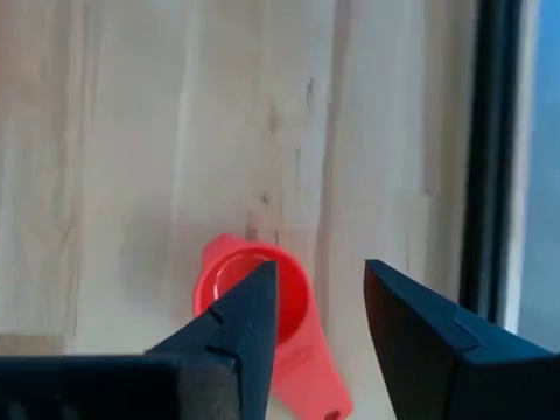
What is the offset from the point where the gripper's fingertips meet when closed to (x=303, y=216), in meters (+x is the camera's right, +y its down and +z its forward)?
(0.001, -0.015, 0.121)

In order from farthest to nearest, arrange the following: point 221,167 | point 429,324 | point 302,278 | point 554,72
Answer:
point 554,72 > point 221,167 > point 302,278 > point 429,324

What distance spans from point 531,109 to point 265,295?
0.25m

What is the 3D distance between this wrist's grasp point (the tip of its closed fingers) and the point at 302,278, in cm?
9.2

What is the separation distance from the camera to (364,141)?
235 millimetres

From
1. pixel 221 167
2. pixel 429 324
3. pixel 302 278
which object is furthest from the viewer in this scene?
pixel 221 167

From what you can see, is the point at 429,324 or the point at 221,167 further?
the point at 221,167

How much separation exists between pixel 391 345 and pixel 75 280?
0.19m

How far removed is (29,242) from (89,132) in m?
0.07

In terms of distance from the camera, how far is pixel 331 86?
0.23 m

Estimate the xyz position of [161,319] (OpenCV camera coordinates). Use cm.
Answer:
(-6.8, 6.3, 21.8)

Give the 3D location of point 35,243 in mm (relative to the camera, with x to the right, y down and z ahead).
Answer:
(-135, 18, 211)

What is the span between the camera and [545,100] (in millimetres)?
252

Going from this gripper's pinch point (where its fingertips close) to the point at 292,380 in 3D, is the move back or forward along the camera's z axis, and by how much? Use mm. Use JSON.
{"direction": "forward", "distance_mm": 95}

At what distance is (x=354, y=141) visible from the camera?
0.768 ft

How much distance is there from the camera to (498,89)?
0.23 m

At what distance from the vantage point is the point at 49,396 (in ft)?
0.12

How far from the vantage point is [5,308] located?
20.8 centimetres

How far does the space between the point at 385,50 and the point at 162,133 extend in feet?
0.48

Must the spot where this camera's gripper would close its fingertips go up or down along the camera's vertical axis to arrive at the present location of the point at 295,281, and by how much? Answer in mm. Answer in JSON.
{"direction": "down", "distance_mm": 19}

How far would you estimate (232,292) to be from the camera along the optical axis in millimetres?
82

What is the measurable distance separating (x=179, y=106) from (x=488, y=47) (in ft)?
0.65

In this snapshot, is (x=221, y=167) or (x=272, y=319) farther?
(x=221, y=167)

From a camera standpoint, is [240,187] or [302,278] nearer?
[302,278]

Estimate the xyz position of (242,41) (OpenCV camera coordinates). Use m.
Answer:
(-0.023, -0.101, 0.227)

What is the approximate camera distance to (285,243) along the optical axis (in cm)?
22.8
